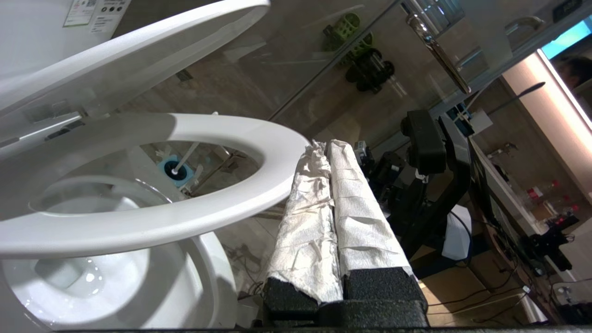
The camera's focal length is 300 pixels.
Operator: Is it more than 40 cm from the camera to pixel (482, 216)? Answer yes or no.
Robot: yes
Operator: Let me know the depth of pixel (542, 70). Report lengths in cm.
Robot: ~126.2 cm
Operator: Measure how far pixel (167, 152) and pixel (557, 293) are from each other. Report lengths in cm.
Robot: ~138.2 cm
